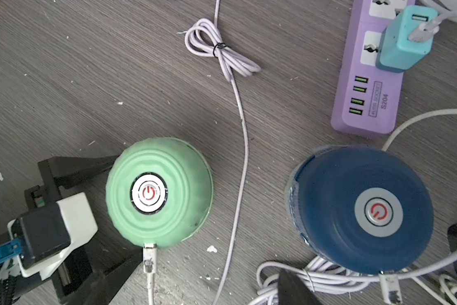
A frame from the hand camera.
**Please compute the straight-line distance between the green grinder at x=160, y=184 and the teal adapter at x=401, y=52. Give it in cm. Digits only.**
22.9

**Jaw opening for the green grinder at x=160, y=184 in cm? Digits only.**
8.4

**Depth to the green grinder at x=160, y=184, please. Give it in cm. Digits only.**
20.8

